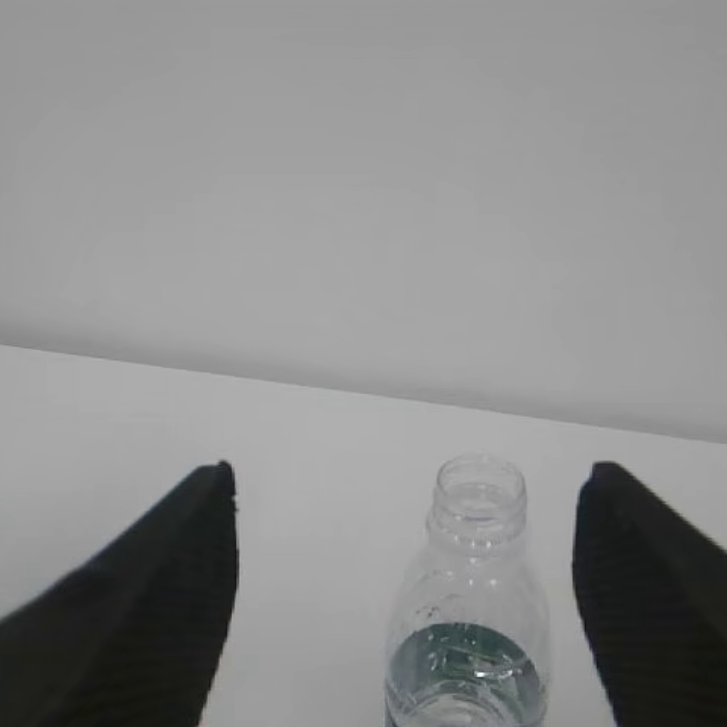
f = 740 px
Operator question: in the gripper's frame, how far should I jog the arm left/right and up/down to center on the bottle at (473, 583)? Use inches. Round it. 1 in to the right; 4 in down.
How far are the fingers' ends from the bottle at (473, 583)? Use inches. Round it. 5 in.
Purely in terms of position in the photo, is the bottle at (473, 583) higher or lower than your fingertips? Lower.
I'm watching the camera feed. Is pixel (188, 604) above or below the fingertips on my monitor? Below.
